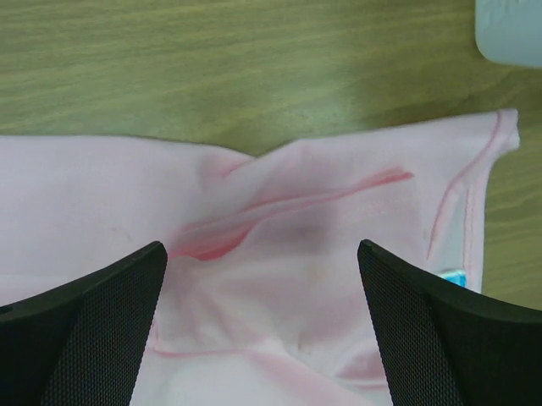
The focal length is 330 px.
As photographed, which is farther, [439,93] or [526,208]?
[526,208]

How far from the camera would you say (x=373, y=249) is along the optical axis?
132mm

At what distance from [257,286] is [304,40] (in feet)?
0.46

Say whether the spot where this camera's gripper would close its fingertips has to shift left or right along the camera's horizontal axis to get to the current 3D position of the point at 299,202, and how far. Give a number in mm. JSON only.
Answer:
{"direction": "right", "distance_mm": 21}

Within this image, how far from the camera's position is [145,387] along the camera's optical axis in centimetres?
20.3

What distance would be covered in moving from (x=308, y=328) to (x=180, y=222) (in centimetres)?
10.3

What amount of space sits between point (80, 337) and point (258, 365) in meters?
0.15

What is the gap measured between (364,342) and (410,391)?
0.13 meters

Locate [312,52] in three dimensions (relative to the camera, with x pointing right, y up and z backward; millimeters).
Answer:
(20, 80, -174)

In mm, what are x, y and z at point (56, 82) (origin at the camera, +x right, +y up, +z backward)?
(-108, 61, -164)

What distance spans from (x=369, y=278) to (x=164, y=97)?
0.13m

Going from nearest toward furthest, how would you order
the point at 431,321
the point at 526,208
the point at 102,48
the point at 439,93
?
the point at 431,321
the point at 102,48
the point at 439,93
the point at 526,208

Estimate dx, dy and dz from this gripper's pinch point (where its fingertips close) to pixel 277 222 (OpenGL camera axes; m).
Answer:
(0.008, 0.009, -0.042)

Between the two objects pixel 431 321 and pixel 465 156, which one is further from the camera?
pixel 465 156

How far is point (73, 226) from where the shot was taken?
0.18 meters

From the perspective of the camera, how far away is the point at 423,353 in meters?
0.09

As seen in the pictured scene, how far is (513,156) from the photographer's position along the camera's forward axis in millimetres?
199

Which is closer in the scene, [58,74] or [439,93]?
[58,74]

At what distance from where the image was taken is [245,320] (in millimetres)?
202

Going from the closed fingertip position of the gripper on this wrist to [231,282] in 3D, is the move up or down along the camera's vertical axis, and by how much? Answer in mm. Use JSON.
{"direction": "down", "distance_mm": 26}

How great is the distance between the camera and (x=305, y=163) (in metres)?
0.19

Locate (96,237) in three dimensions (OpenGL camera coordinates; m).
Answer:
(-0.097, -0.018, -0.181)

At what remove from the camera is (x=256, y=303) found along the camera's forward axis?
0.20m

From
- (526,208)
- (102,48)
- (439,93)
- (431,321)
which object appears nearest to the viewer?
(431,321)

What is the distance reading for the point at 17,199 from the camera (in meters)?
0.17

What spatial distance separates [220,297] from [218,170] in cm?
7.5

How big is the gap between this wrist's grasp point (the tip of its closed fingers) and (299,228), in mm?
50
